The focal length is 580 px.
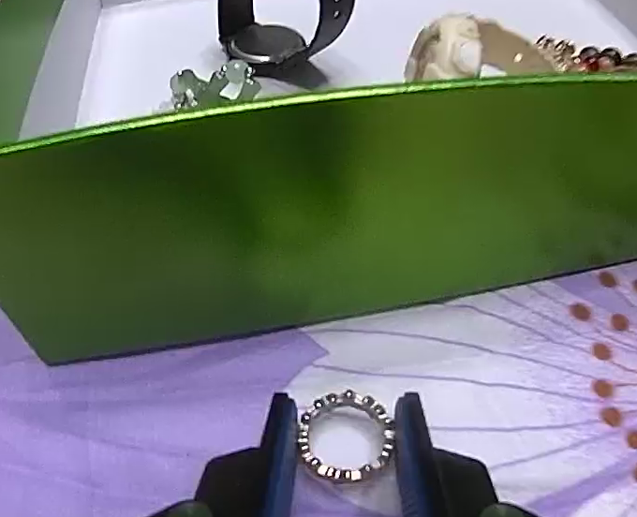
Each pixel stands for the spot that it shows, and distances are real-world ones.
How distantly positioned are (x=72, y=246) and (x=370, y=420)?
80 millimetres

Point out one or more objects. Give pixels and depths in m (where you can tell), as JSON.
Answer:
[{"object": "green box", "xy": [344, 195], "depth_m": 0.114}, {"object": "cream watch", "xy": [451, 50], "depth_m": 0.166}, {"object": "small silver beaded ring", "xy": [346, 438]}]

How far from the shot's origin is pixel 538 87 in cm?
10.0

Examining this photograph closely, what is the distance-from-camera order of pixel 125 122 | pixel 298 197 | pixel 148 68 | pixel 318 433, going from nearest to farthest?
pixel 125 122, pixel 298 197, pixel 318 433, pixel 148 68

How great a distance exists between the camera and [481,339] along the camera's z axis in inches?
5.89

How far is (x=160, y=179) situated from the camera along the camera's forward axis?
0.101 m

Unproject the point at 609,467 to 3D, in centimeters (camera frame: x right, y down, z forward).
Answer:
(7.3, 5.3, 12.5)

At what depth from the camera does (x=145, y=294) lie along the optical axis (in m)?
0.127

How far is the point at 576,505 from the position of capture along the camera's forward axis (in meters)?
0.120

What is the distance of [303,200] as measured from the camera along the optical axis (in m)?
0.113

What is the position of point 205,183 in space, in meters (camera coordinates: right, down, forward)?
(-0.021, -0.014, 0.104)

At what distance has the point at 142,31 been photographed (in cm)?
24.4

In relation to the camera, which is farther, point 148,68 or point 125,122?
point 148,68

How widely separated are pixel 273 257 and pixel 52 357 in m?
0.067

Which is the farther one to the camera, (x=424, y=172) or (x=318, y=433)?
(x=318, y=433)

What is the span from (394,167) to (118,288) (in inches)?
2.56

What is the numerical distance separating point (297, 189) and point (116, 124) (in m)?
0.037

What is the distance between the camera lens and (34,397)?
0.137 m
